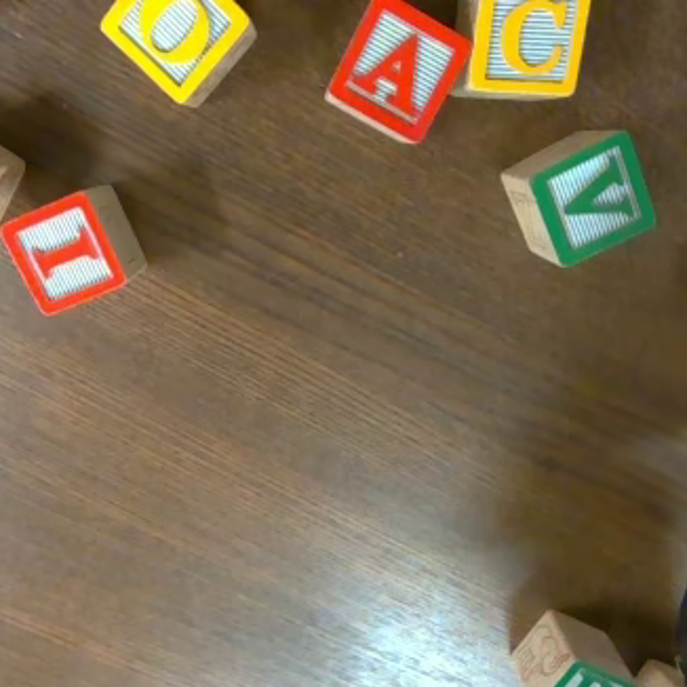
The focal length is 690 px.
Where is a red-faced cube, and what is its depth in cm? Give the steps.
Pixel: (405, 60)
Opposite edges: (353, 44), (445, 95)
Apparent span = √((445 - 353)² + (95 - 44)²) = 105 px
True span ≈ 2.9 cm
Distance from the camera = focal length × true span / apparent span = 690 × 2.9 / 105 = 19.1 cm
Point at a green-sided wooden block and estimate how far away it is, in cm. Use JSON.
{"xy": [578, 190], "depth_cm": 19.8}
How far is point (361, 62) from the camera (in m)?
0.187
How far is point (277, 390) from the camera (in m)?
0.252
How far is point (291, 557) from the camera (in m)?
0.276
